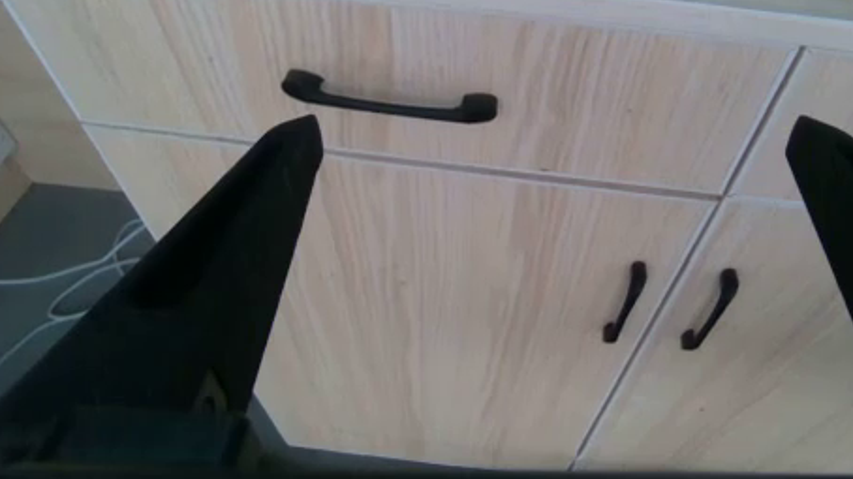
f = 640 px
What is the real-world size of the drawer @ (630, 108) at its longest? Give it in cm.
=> 43.0 centimetres
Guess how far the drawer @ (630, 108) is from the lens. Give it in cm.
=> 36.8 centimetres
